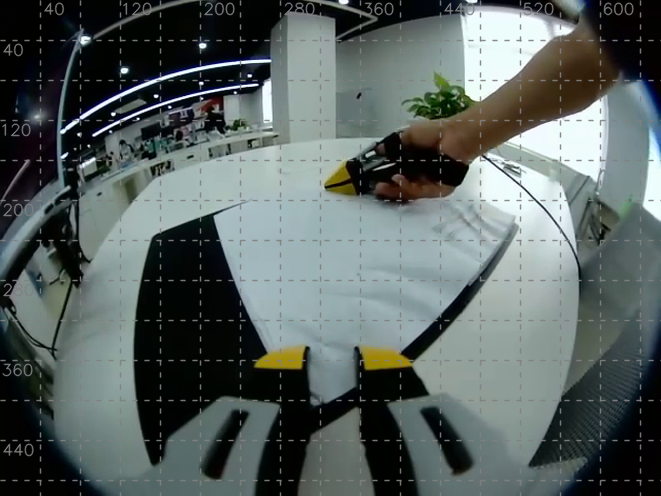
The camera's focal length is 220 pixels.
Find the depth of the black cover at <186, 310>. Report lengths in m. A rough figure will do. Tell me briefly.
0.15 m from the camera.
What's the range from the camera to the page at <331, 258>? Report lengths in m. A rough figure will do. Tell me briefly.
Looks like 0.20 m.
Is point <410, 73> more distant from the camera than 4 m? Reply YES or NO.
NO.
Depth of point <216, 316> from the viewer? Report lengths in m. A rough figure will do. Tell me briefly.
Roughly 0.14 m from the viewpoint.
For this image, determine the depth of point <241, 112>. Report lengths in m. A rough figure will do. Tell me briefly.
Approximately 5.43 m.
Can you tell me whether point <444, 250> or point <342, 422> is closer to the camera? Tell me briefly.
Point <342, 422>, I think.
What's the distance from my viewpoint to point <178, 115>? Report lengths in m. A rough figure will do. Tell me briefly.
3.12 m from the camera.
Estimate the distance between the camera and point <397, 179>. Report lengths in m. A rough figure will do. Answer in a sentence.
The depth is 0.25 m.
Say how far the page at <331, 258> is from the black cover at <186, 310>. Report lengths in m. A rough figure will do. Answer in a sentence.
It comes to 0.14 m.
